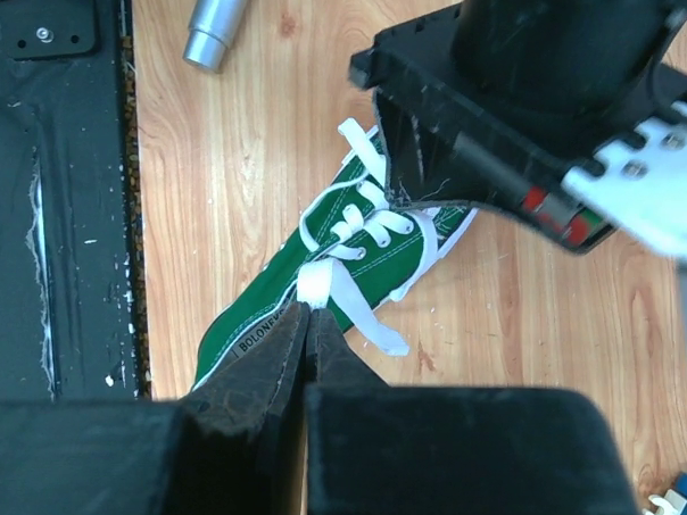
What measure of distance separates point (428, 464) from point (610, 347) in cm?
37.6

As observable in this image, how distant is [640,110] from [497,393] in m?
0.141

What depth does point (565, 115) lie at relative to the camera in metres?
0.139

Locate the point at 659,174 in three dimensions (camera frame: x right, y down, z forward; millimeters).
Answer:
(81, -21, 127)

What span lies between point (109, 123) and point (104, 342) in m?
0.164

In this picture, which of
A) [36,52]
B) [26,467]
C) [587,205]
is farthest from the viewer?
[36,52]

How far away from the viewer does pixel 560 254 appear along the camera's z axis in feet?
1.160

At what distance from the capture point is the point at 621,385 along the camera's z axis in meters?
0.354

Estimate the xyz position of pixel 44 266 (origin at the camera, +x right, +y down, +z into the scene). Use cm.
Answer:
(-22.2, 0.7, 35.5)

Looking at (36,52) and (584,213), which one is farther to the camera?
(36,52)

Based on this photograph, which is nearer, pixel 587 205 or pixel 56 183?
pixel 587 205

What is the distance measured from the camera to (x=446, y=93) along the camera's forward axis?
0.478 ft

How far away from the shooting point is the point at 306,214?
0.296 meters

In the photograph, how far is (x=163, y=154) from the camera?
357mm

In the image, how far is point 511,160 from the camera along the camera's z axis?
139mm

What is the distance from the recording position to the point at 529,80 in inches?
5.29

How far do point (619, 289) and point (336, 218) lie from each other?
21.5 cm

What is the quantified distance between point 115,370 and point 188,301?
0.076 metres

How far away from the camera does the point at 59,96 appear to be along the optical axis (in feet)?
1.164

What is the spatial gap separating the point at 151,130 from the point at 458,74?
10.85 inches

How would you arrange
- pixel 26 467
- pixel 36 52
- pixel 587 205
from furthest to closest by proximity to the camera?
pixel 36 52 → pixel 587 205 → pixel 26 467

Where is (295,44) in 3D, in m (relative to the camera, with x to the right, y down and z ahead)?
(-0.036, -0.155, 0.354)

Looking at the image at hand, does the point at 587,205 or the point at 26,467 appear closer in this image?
the point at 26,467
